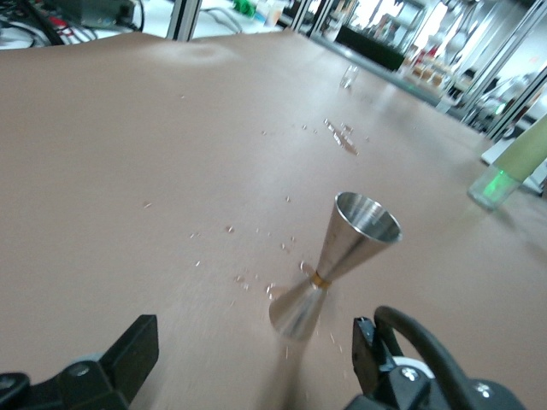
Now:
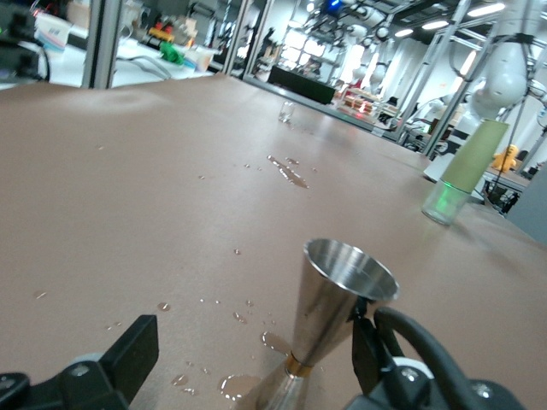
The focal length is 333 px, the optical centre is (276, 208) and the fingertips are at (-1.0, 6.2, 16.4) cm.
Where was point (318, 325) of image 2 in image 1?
[337, 256]
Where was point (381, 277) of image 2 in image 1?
[390, 226]
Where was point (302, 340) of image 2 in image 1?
[324, 263]
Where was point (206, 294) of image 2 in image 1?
[261, 226]
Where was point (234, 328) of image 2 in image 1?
[280, 255]
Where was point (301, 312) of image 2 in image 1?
[326, 245]
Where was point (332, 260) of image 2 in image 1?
[356, 210]
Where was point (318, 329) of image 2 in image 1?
[337, 258]
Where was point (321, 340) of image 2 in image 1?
[339, 265]
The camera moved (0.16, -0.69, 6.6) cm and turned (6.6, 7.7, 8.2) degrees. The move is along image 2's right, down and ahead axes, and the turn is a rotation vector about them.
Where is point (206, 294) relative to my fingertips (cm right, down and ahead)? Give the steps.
In image 1: (261, 226)
Lens distortion: small
Corrected for the turn = (261, 226) rotated by (-6.6, -7.7, -8.2) degrees = (221, 271)
Shift in y = 271 − 294 = -23 px
Pixels from centre = 271 − 208 = 63 px
Depth = (focal length × move down − pixels from centre × move ahead) / shift = (333 × (-0.69) − 63 × 6.6) / (-23) = (-229.77 − 415.8) / (-23) = -645.57 / (-23) = 28.1 cm
Right of the camera = (x − centre x) × depth / focal length = (206 − 276) × 28.1 / 333 = -5.9 cm
Down from the camera = (y − centre y) × depth / focal length = (294 − 208) × 28.1 / 333 = 7.3 cm
From the fingertips = (right, down, depth) − fingertips = (-5.9, 7.3, 28.1) − (-1.0, 6.2, 16.4) = (-4.9, 1.1, 11.7) cm
Between the fingers? no
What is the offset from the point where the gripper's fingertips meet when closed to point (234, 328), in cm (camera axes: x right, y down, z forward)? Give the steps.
In image 1: (280, 255)
Lens distortion: small
Corrected for the turn = (280, 255) rotated by (-6.6, -7.7, -8.2) degrees = (244, 297)
Shift in y = 297 − 328 = -31 px
Pixels from centre = 297 − 208 = 89 px
Depth = (focal length × move down − pixels from centre × move ahead) / shift = (333 × (-0.69) − 89 × 6.6) / (-31) = (-229.77 − 587.4) / (-31) = -817.17 / (-31) = 26.4 cm
Right of the camera = (x − centre x) × depth / focal length = (234 − 276) × 26.4 / 333 = -3.3 cm
Down from the camera = (y − centre y) × depth / focal length = (328 − 208) × 26.4 / 333 = 9.5 cm
From the fingertips = (right, down, depth) − fingertips = (-3.3, 9.5, 26.4) − (-1.0, 6.2, 16.4) = (-2.3, 3.3, 10.0) cm
Between the fingers? no
